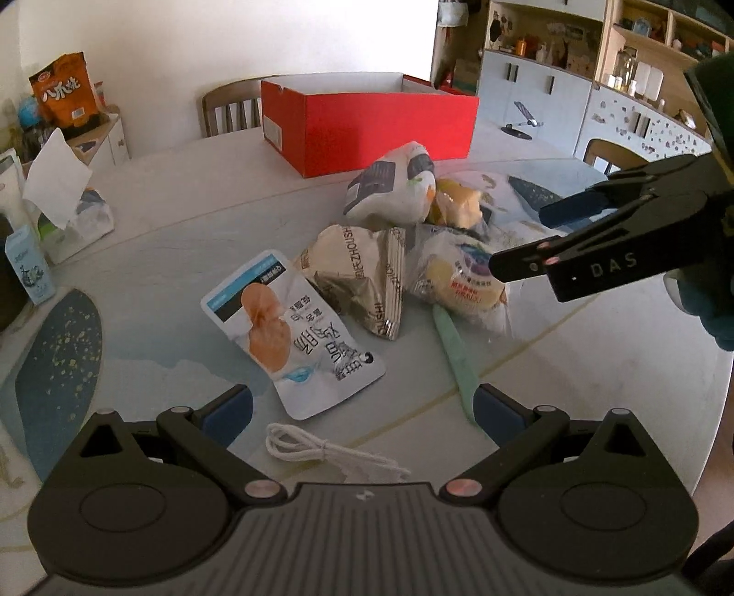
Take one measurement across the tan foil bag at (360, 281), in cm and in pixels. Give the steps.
Actual size: about 6.8 cm
Edge pixels: (308, 279), (402, 284)
Apparent size = sqrt((402 - 308)^2 + (284 - 279)^2) = 94 px
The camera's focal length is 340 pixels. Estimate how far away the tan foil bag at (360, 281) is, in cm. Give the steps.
Depth = focal length * actual size / apparent size = 340 * 6.8 / 94 = 24.6 cm
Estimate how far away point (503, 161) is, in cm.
53.1
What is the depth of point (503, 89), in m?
2.23
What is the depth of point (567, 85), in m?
1.74
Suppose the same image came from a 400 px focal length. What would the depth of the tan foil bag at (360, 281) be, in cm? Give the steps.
Depth = focal length * actual size / apparent size = 400 * 6.8 / 94 = 28.9 cm
